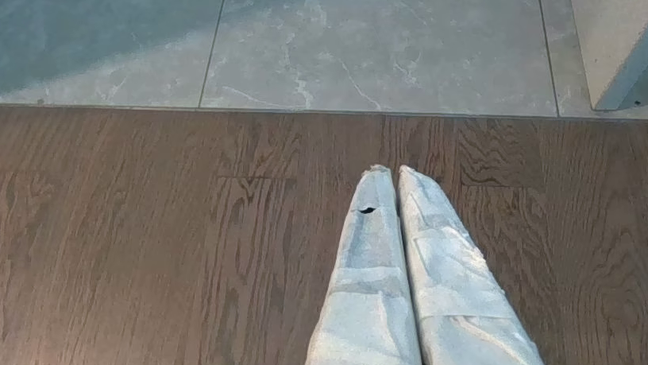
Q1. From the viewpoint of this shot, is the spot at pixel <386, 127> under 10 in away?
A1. no

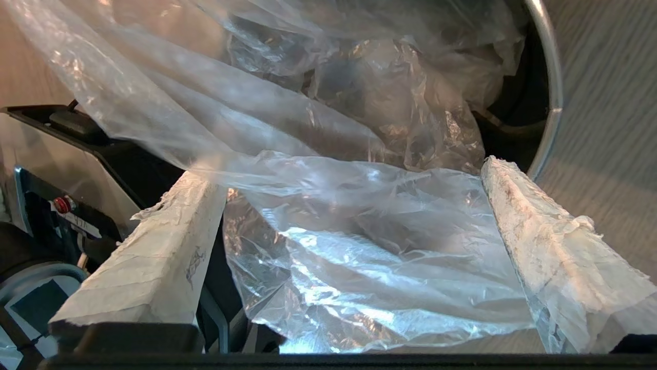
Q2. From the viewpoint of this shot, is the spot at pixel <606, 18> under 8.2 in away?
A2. no

